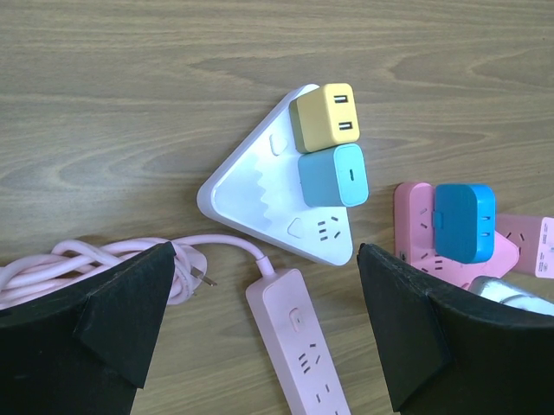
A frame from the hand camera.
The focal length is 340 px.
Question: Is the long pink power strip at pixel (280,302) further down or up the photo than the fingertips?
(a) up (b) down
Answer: (b)

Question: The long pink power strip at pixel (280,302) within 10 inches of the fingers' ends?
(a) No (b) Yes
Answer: (b)

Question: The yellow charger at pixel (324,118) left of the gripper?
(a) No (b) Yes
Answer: (a)

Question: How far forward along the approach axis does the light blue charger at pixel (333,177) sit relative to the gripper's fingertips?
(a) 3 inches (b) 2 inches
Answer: (a)

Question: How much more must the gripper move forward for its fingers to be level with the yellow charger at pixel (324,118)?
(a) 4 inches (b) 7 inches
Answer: (a)

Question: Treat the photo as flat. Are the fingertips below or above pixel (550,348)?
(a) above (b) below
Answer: (a)

